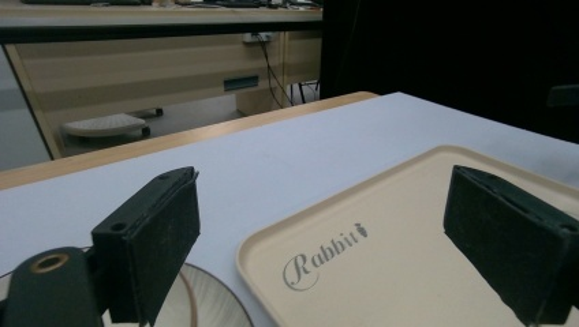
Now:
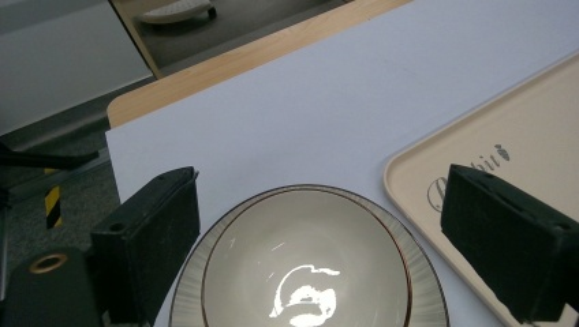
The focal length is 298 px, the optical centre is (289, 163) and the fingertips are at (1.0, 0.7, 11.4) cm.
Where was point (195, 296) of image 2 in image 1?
out of view
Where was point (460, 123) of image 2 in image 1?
[323, 203]
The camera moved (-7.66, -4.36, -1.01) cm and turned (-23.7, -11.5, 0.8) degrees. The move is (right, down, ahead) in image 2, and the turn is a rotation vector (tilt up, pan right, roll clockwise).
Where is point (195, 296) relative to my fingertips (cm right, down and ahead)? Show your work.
Same point in image 1: out of view, so can't triangulate
Depth by eye ≈ 20.7 cm
Right of the camera = (x - centre x) * depth / focal length = (195 - 289) * 20.7 / 298 = -6.5 cm
Down from the camera = (y - centre y) * depth / focal length = (296 - 163) * 20.7 / 298 = 9.2 cm
From the fingertips = (right, down, depth) - fingertips = (-6.5, 9.2, 20.7) - (1.0, 0.7, 11.4) = (-7.5, 8.5, 9.3) cm
Would the fingertips close on that exact spot? no
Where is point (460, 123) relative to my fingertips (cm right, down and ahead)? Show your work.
Same point in image 1: (323, 203)
Lens distortion: small
Without the rotation = (323, 203) rotated by (23.7, 11.5, -0.8) degrees = (389, 75)
Parallax in x = 389 - 460 = -71 px
Pixels from centre = 389 - 289 = 100 px
Depth = (focal length * move right - pixels from centre * move ahead) / parallax = (298 * (-7.66) - 100 * (-1.01)) / (-71) = (-2282.68 - (-101)) / (-71) = -2181.68 / (-71) = 30.7 cm
Right of the camera ≈ 17.8 cm
Down from the camera ≈ -4.2 cm
From the fingertips = (right, down, depth) - fingertips = (17.8, -4.2, 30.7) - (1.0, 0.7, 11.4) = (16.8, -4.9, 19.3) cm
Would the fingertips close on that exact spot? no
